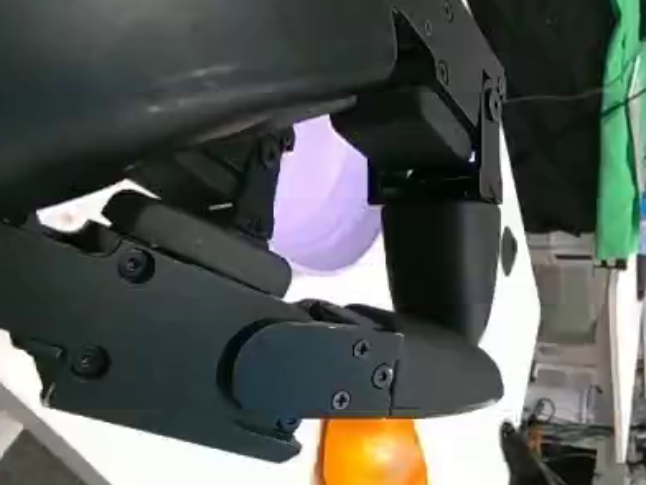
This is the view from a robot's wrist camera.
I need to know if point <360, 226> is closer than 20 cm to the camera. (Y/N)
N
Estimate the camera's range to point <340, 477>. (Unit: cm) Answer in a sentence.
Point <340, 477> lies at roughly 37.6 cm from the camera.
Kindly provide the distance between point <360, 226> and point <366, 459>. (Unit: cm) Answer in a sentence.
Going straight from point <360, 226> to point <366, 459> covers 15.2 cm.
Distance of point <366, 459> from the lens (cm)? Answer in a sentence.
Seen from the camera, point <366, 459> lies at a depth of 38.3 cm.
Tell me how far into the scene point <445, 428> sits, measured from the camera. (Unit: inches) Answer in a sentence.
In camera coordinates, point <445, 428> has a depth of 21.9 in.
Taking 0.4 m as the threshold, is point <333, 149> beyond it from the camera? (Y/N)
N
